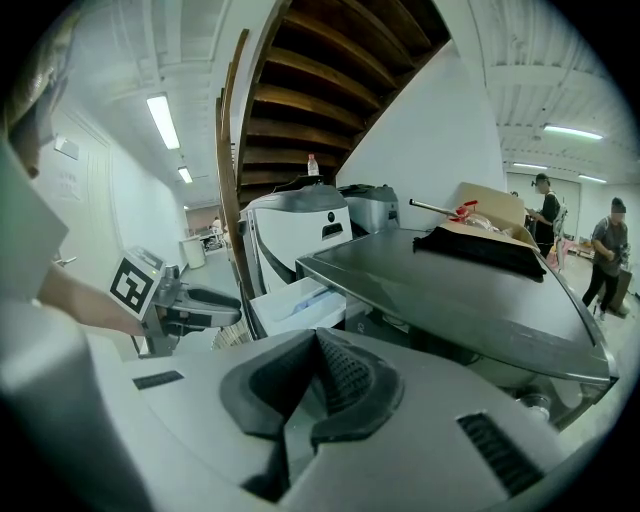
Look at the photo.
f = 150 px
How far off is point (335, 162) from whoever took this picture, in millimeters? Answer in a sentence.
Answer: Relative to the camera, point (335, 162) sits at a depth of 1719mm.
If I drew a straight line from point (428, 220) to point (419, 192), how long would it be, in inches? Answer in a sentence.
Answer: Point (419, 192) lies at a distance from point (428, 220) of about 11.0in.
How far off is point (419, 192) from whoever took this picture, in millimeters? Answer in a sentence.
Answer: In this image, the depth of point (419, 192) is roughly 1221mm.
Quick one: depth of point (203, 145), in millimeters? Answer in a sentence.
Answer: Measured from the camera, point (203, 145) is 2108mm away.
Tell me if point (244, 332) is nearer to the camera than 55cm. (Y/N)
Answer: N
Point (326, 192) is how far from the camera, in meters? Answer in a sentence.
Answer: The distance from the camera to point (326, 192) is 0.720m.
